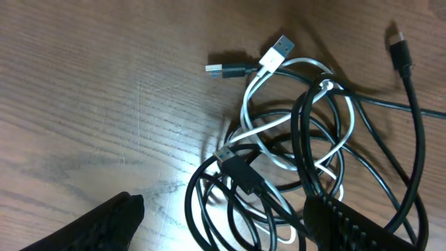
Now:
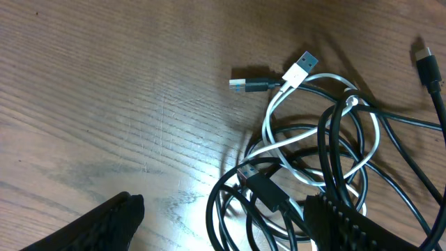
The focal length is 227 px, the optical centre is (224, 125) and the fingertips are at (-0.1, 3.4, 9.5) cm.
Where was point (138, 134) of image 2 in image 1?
[114, 124]
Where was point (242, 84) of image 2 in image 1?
[218, 69]
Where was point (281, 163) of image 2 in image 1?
[260, 148]
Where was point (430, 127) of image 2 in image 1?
[403, 109]
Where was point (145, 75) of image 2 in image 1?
[118, 62]
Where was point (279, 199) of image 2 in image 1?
[254, 182]
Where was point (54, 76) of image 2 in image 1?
[18, 64]
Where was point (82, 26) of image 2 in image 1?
[46, 10]
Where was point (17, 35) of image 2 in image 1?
out of view
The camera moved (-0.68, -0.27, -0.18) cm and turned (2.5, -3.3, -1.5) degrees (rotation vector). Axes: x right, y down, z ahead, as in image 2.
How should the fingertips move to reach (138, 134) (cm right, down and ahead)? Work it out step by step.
Match in image 1: (114, 124)
Lens distortion: small
Without the rotation = (114, 124) rotated by (-2.5, 3.3, 1.5) degrees = (130, 131)
Shift in x = 130 - 138 = -8 px, too small to triangulate
Depth: about 20.1 cm
Right of the camera = (x - centre x) * depth / focal length = (138 - 224) * 20.1 / 227 = -7.6 cm
Down from the camera = (y - centre y) * depth / focal length = (134 - 125) * 20.1 / 227 = 0.8 cm
From the fingertips = (right, down, depth) - fingertips = (-7.6, 0.8, 20.1) - (-0.1, 3.4, 9.5) = (-7.5, -2.6, 10.6) cm
Between the fingers? no
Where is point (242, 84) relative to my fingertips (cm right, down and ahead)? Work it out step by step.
Match in image 1: (218, 69)
Lens distortion: small, but the parallax is too slight for a reliable depth
Depth: about 17.0 cm
Right of the camera = (x - centre x) * depth / focal length = (242 - 224) * 17.0 / 227 = 1.3 cm
Down from the camera = (y - centre y) * depth / focal length = (84 - 125) * 17.0 / 227 = -3.1 cm
From the fingertips = (right, down, depth) - fingertips = (1.3, -3.1, 17.0) - (-0.1, 3.4, 9.5) = (1.4, -6.5, 7.5) cm
Between the fingers? no
